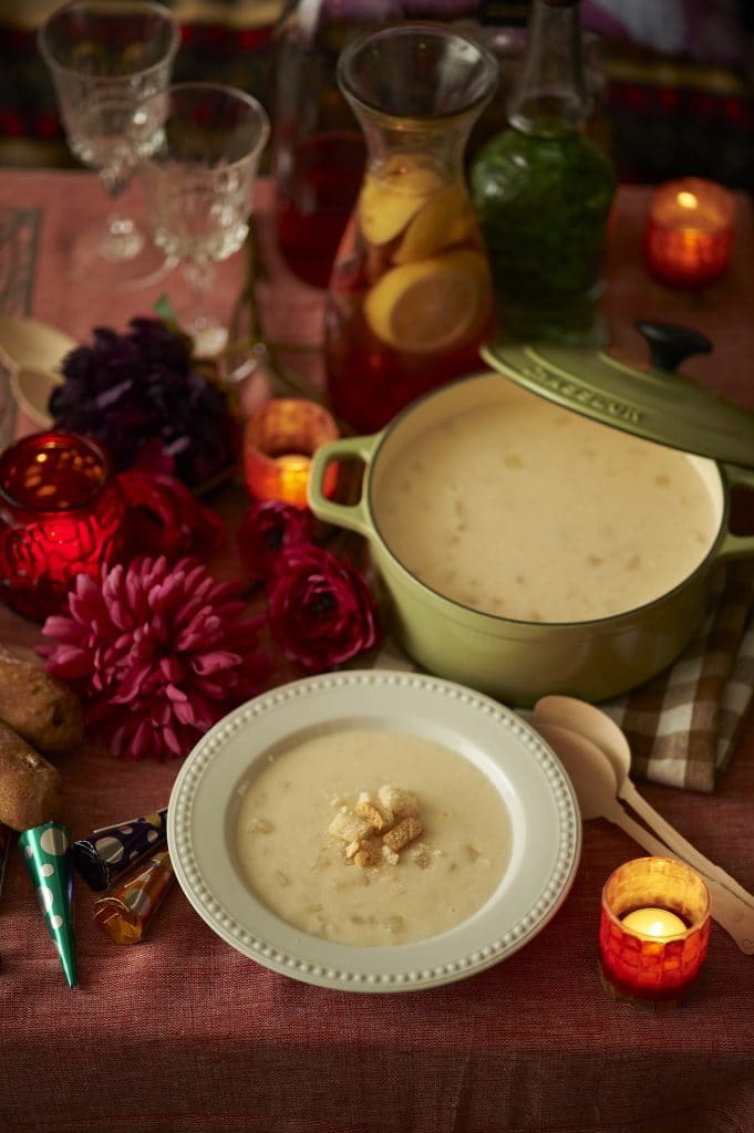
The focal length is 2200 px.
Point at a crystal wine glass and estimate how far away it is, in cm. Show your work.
Location: (203, 187)
Edges: (196, 350), (209, 83)
Apparent size = sqrt((209 - 196)**2 + (350 - 83)**2) = 267 px
True size ~ 18.8 cm
Depth = focal length * true size / apparent size = 2200 * 18.8 / 267 = 154.9 cm
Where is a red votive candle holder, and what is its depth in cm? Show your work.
Location: (653, 932)
Edges: (646, 1006), (660, 858)
Apparent size = sqrt((660 - 646)**2 + (1006 - 858)**2) = 149 px
True size ~ 8.1 cm
Depth = focal length * true size / apparent size = 2200 * 8.1 / 149 = 119.6 cm
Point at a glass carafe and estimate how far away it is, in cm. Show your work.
Location: (411, 227)
Edges: (380, 427), (427, 27)
Apparent size = sqrt((427 - 380)**2 + (427 - 27)**2) = 403 px
True size ~ 26.2 cm
Depth = focal length * true size / apparent size = 2200 * 26.2 / 403 = 143.0 cm
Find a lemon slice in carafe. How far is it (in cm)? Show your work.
Location: (430, 301)
Edges: (369, 325), (487, 280)
Apparent size = sqrt((487 - 369)**2 + (325 - 280)**2) = 126 px
True size ~ 8.3 cm
Depth = focal length * true size / apparent size = 2200 * 8.3 / 126 = 144.9 cm
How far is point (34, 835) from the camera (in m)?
1.241
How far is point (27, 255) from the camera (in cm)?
166.5
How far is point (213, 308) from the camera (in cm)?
162.9
